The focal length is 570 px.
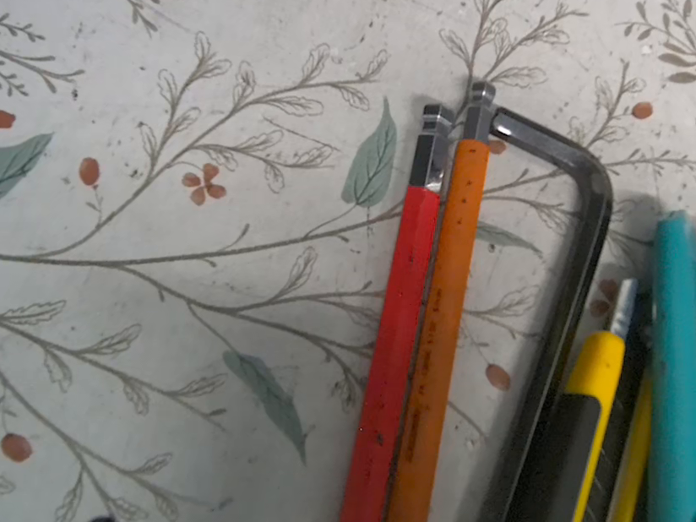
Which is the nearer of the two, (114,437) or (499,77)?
(114,437)

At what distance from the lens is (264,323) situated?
0.552 ft

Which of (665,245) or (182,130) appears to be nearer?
(665,245)

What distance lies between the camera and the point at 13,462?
0.160 metres

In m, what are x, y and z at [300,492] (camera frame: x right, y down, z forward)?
(-0.012, 0.058, 0.160)

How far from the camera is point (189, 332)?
16.7 centimetres

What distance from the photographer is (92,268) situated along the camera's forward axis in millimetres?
171

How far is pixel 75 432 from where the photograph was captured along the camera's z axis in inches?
6.35

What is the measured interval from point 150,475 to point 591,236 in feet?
0.458

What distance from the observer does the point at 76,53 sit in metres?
0.184

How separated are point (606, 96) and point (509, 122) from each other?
0.038 meters

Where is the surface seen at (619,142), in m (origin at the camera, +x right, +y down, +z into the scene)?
(0.092, -0.037, 0.182)

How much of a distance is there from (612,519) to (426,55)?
5.56 inches

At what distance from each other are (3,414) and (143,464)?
0.038 m

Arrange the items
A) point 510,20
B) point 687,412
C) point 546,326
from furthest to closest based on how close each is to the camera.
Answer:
1. point 510,20
2. point 546,326
3. point 687,412

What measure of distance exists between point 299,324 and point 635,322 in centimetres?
9.9

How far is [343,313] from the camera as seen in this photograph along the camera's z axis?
6.68 inches

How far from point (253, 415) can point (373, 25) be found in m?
0.122

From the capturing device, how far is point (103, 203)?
0.175m

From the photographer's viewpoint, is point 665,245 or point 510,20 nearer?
point 665,245

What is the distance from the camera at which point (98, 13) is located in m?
0.187

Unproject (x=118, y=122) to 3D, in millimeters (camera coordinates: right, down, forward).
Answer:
(-69, -40, 180)

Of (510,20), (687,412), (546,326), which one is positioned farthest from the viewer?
(510,20)
